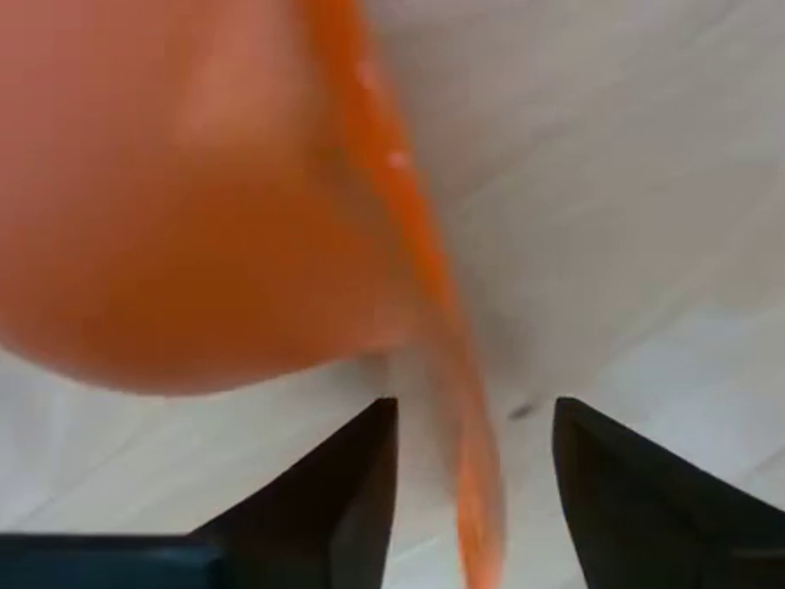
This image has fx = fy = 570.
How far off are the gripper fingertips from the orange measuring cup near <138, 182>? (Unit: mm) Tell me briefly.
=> Something like 74 mm.
